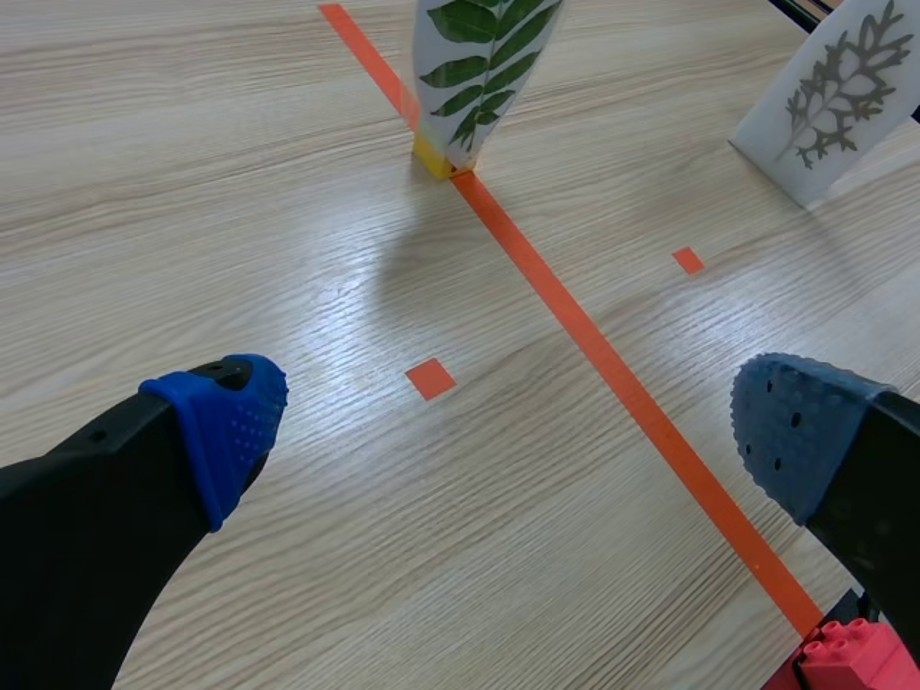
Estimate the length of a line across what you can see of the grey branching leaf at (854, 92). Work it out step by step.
Actual span ≈ 5.7 cm
Edge pixels: (813, 65), (882, 111)
Apparent span = sqrt((882 - 813)^2 + (111 - 65)^2) = 83 px
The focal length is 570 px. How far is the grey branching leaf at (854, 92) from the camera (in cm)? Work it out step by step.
Depth = focal length * actual span / apparent span = 570 * 5.7 / 83 = 39.1 cm
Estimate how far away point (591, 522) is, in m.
0.284
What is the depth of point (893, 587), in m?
0.079
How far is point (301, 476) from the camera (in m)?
0.264
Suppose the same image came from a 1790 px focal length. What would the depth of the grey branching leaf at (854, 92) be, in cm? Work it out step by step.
Depth = focal length * actual span / apparent span = 1790 * 5.7 / 83 = 122.9 cm
